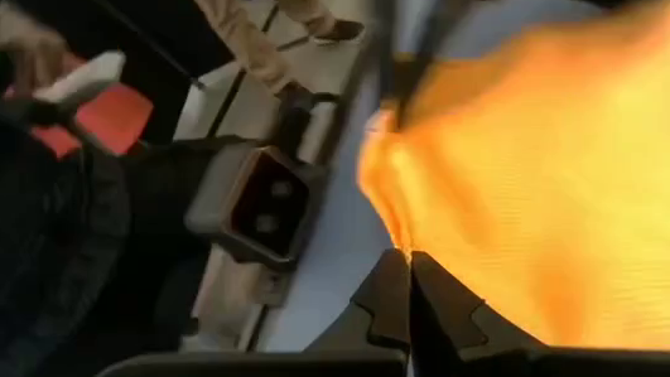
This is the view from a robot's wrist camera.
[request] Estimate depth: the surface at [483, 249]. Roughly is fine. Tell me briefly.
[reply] 6 in.
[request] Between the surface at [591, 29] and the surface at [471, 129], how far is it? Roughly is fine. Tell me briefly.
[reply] Somewhere around 3 in.
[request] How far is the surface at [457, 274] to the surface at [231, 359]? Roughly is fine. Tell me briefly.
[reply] 5 in or so.
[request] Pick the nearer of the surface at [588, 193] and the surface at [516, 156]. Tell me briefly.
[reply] The surface at [588, 193] is closer.
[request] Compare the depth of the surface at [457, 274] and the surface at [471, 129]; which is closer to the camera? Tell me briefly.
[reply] Closer: the surface at [457, 274]
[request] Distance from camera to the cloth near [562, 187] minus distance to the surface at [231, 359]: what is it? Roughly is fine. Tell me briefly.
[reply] Close to 5 in.
